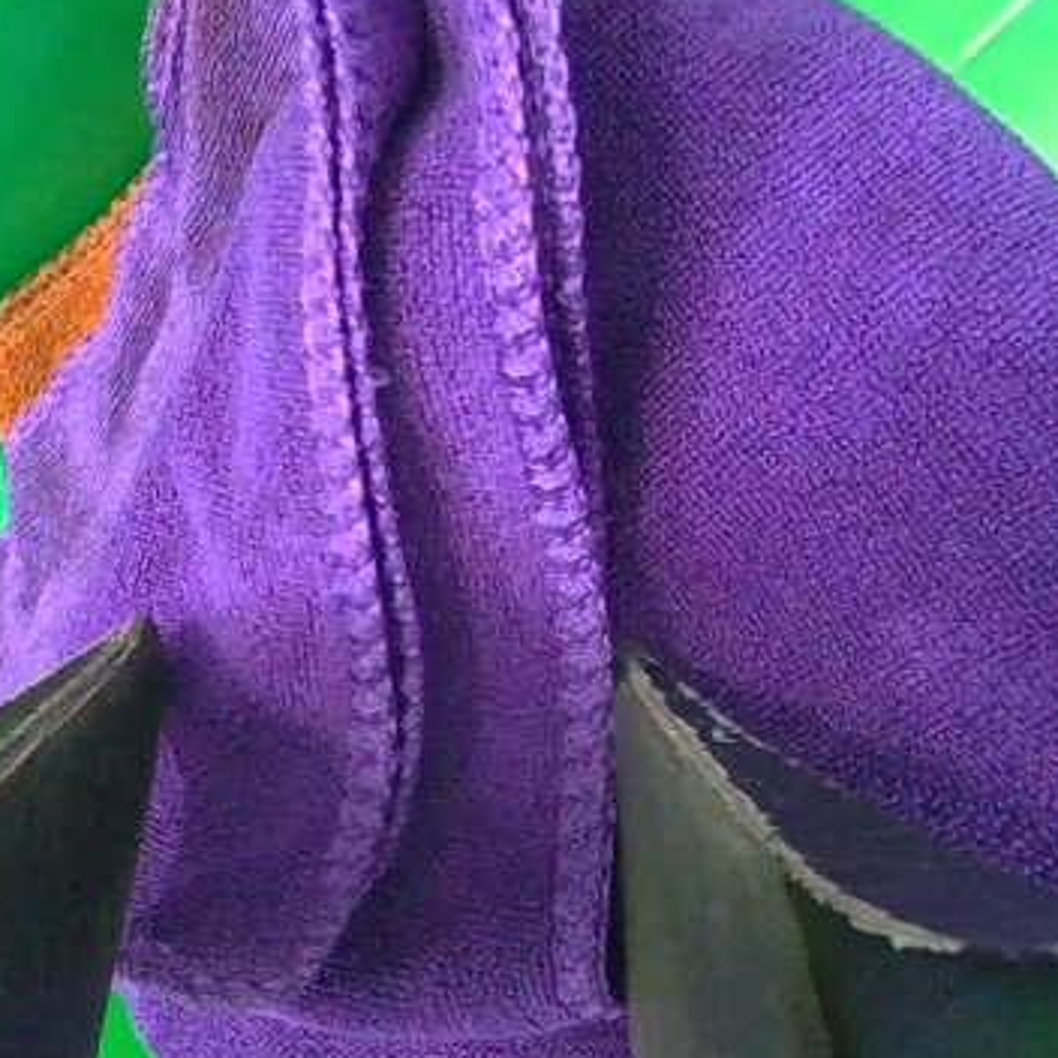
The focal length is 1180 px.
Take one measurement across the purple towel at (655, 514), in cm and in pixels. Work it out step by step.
Actual span ≈ 16.3 cm
Endpoints: (149, 1035), (1014, 146)
Span in pixels = √((1014 − 149)² + (1035 − 146)²) = 1240 px
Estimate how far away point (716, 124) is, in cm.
13.5
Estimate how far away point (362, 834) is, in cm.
13.2
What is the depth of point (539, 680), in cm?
13.1
